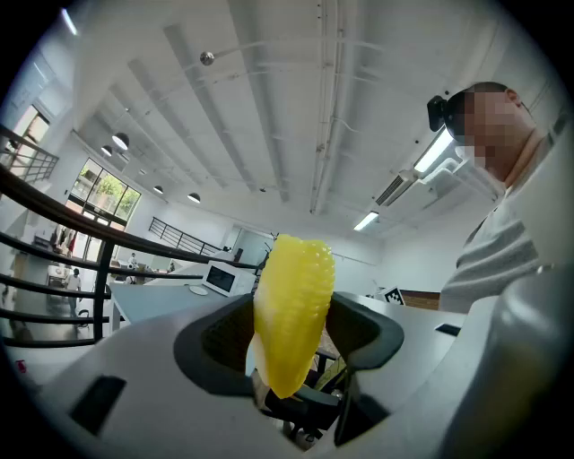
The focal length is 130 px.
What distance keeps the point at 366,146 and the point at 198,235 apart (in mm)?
6569

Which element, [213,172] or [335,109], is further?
[213,172]

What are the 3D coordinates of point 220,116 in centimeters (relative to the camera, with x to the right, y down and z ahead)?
(-160.8, -267.2, 243.8)

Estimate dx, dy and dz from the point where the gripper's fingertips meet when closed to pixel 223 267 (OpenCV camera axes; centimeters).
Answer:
(-61.5, 30.5, 106.7)

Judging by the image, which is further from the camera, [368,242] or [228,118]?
[368,242]

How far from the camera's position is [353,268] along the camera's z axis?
4392 millimetres

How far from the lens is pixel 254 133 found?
277.0cm

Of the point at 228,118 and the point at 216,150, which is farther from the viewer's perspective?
the point at 216,150

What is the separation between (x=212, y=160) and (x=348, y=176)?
445.3 cm

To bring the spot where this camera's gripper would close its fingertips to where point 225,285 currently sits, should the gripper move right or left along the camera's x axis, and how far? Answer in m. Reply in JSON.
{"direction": "left", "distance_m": 0.585}

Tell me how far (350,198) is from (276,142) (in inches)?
95.99

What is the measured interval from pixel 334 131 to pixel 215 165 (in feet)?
14.194

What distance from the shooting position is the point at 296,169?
3454 mm

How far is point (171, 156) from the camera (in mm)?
3870

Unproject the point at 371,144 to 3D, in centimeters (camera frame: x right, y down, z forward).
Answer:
(145.7, -149.1, 193.8)

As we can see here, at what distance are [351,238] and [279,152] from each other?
3.731 meters

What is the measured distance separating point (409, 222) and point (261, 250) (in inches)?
224.82

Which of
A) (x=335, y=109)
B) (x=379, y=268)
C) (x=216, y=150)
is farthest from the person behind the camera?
(x=379, y=268)

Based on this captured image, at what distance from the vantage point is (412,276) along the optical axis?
2683 millimetres

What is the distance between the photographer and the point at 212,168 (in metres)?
4.628

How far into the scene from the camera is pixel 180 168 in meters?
4.457

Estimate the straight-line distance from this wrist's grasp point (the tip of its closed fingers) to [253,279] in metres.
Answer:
1.353

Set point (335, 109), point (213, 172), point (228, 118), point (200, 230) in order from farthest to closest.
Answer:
point (200, 230)
point (213, 172)
point (228, 118)
point (335, 109)

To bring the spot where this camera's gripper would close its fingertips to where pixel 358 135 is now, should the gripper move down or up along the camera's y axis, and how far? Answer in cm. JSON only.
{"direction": "up", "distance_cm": 166.3}

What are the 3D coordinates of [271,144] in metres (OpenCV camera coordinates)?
(-0.398, -1.948, 2.808)

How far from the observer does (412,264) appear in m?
2.808

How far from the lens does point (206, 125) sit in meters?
2.732
